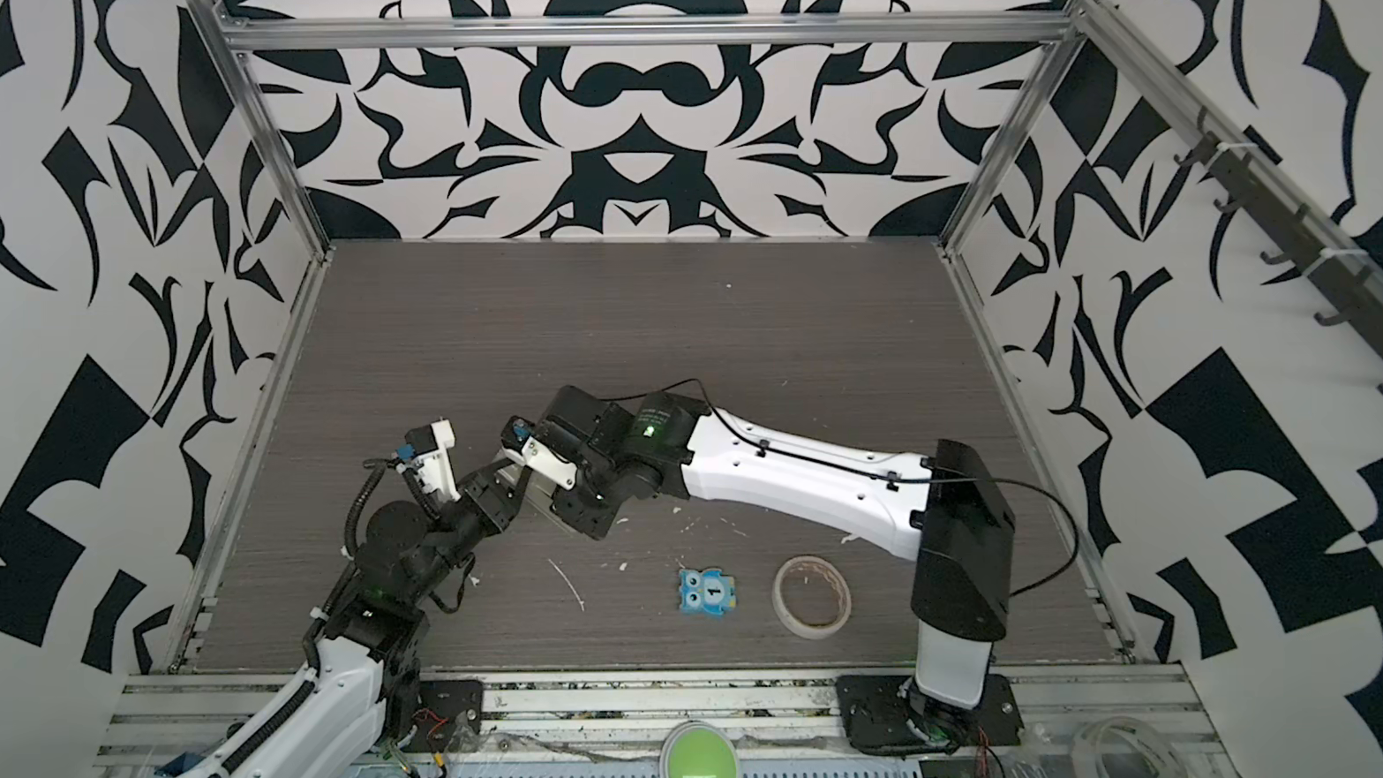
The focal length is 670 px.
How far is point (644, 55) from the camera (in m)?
0.996
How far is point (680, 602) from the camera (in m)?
0.823
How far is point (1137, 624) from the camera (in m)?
0.863
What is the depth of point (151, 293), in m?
0.834
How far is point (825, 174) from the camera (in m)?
1.177
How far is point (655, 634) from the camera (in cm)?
81.9
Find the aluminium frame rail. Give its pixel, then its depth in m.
(439, 26), 0.951 m
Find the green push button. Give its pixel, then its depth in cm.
(700, 765), 70.5 cm
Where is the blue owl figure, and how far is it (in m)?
(712, 590), 0.828 m
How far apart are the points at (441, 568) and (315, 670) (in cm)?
15.6
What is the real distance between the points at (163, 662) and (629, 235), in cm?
93.7
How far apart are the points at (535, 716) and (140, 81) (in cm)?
89.0
